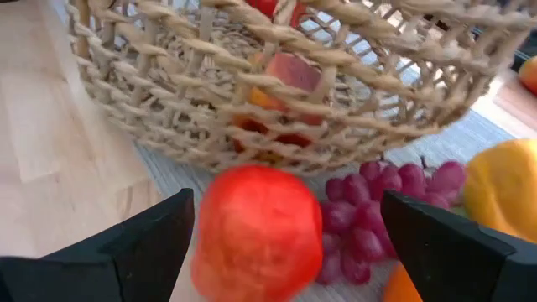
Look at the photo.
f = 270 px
Q: which direction should the robot hand go, and how much, to face the basket at x=172, y=75 straight on
(in centimetres) Answer in a sentence.
A: In the plane at right angles to the fingers, the tool must move to align with the basket at x=172, y=75 by 5.8 centimetres to the left and 4.4 centimetres up.
Q: Which way should the end effector shift to line up with the fruit at x=258, y=259, left or right? Answer in a sentence.
A: In this image, the fruit at x=258, y=259 sits on the gripper's left.
Q: What is the depth gap between the gripper fingertips and the basket at x=172, y=75, along the approach direction only? (in centimetres) Answer in a sentence.
A: Along the tool axis, the basket at x=172, y=75 sits beyond the tool tip by 4.3 centimetres.
